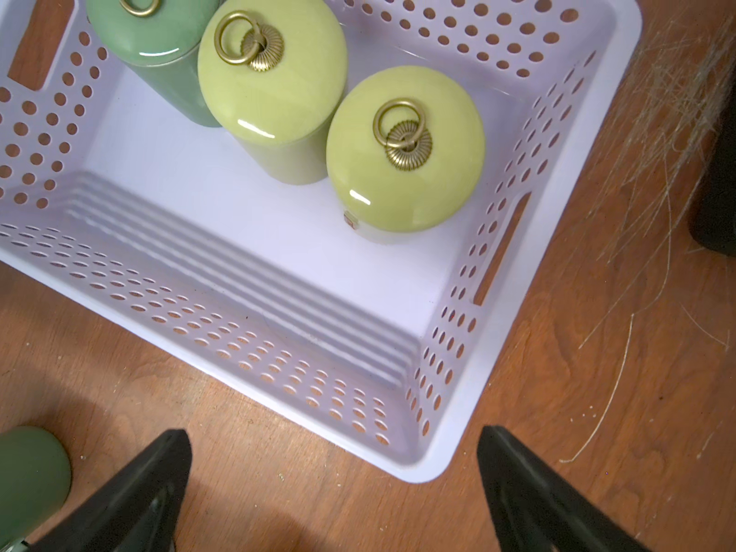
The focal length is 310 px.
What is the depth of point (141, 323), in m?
0.17
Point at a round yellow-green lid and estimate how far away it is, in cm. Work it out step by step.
Pixel: (401, 200)
Edges: (326, 149), (484, 149)
Size in the image = 484 - 326 = 158 px
Real size ≈ 7.7 cm
Distance = focal length × real size / size in the image = 310 × 7.7 / 158 = 15.1 cm
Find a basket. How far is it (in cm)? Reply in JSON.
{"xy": [112, 198], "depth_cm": 25.4}
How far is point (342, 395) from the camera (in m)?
0.20
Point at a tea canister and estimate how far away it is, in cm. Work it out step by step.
Pixel: (272, 66)
Edges: (202, 92), (343, 92)
Size in the image = 343 - 202 = 141 px
Real size ≈ 7.2 cm
Distance = focal length × real size / size in the image = 310 × 7.2 / 141 = 15.8 cm
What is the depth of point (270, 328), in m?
0.24
